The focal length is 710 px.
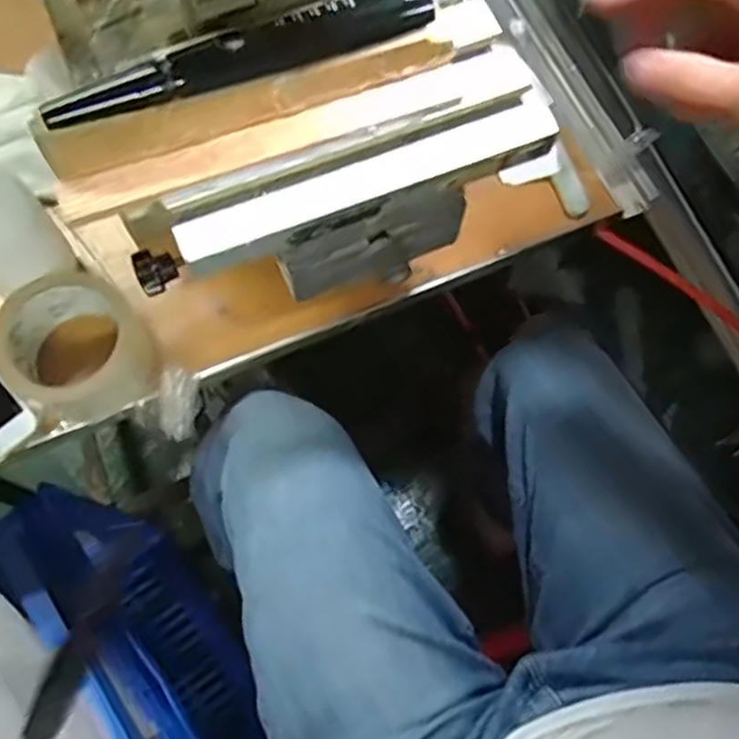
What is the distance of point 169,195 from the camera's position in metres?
0.332

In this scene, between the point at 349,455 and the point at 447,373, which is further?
the point at 447,373

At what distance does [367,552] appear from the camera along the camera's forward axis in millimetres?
499

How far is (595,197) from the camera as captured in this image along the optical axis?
0.578 m

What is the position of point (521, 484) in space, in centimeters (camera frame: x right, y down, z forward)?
(13.7, 10.3, 64.2)

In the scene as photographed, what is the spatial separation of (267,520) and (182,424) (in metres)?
0.092

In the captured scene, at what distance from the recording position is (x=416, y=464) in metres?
1.156

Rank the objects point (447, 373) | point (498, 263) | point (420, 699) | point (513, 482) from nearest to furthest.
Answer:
point (420, 699) → point (498, 263) → point (513, 482) → point (447, 373)

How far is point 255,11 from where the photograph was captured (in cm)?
41.3

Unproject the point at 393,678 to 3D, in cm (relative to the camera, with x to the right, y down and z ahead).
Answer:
(1.6, 20.7, 48.0)

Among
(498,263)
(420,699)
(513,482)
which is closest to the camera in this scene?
(420,699)

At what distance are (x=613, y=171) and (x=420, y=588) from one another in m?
0.380

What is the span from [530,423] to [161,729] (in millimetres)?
433

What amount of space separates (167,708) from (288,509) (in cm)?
30.2

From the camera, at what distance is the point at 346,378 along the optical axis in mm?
1136

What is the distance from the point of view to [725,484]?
1206mm

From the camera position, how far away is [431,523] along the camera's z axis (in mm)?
1162

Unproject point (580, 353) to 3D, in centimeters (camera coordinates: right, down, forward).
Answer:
(19.0, -1.4, 64.4)

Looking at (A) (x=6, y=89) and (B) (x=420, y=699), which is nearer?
(B) (x=420, y=699)

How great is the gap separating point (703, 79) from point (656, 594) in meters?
0.390

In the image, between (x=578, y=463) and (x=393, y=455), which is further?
(x=393, y=455)

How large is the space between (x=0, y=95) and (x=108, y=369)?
0.276 meters

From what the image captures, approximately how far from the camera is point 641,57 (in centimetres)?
33.2
